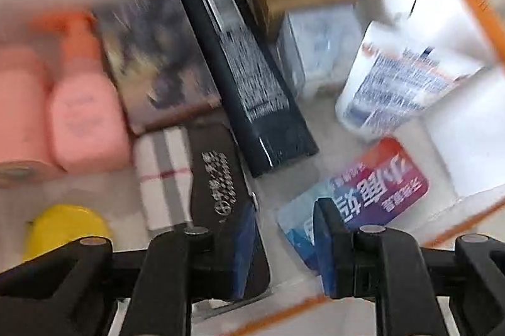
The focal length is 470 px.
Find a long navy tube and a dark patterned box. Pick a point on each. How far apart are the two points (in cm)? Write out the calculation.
Long navy tube: pixel (250, 82), depth ≈ 23.4 cm
Dark patterned box: pixel (159, 63), depth ≈ 23.7 cm
Gap across the image ≈ 4.9 cm
Depth gap = 23.7 - 23.4 = 0.3 cm
Straight-line distance = √(gap across the image² + depth gap²) = √(4.9² + 0.3²) = 4.9 cm
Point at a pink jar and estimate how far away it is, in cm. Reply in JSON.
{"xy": [2, 113], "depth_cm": 19.6}
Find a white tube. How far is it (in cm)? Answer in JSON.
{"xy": [401, 76], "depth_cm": 21.1}
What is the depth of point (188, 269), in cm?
8.7
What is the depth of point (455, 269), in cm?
9.2
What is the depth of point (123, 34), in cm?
24.0
